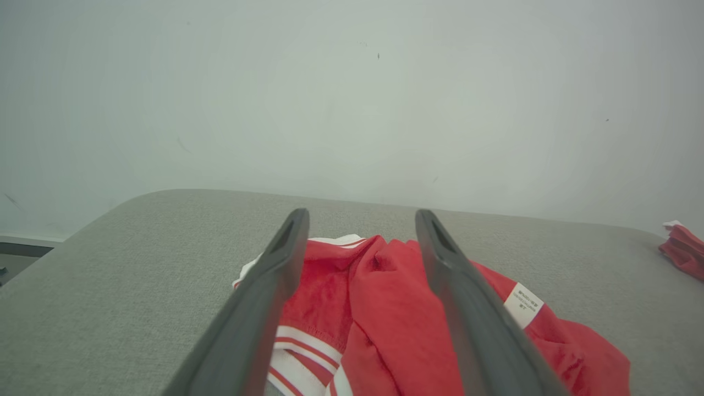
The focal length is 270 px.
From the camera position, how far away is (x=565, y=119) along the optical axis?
60.8 centimetres

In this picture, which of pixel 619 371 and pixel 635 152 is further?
pixel 635 152

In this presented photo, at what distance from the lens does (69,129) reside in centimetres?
54.8

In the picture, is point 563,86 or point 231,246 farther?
point 563,86

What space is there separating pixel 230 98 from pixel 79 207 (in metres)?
0.493

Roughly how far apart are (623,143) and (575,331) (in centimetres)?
69.9

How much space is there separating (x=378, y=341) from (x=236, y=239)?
0.747 feet

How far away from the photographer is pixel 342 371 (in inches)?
6.73

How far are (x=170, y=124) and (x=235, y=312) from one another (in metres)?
0.654

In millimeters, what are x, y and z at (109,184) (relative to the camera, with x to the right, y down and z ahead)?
(-586, -58, 607)

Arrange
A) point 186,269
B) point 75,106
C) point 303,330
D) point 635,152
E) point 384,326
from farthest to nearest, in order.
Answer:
1. point 635,152
2. point 75,106
3. point 186,269
4. point 303,330
5. point 384,326

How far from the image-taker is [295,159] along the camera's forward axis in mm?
611

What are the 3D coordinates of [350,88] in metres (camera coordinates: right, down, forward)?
(-0.008, -0.253, 0.555)

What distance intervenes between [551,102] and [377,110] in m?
0.403

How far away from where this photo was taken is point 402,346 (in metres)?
0.185

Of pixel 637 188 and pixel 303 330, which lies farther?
pixel 637 188

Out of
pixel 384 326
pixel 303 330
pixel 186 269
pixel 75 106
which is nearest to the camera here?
pixel 384 326

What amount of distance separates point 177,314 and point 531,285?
37.8cm

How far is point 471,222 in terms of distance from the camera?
456mm

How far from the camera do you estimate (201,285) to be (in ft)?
0.844

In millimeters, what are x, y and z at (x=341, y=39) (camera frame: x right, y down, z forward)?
(-25, -334, 516)

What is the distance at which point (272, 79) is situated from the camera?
538mm

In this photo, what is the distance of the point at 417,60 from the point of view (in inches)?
21.22
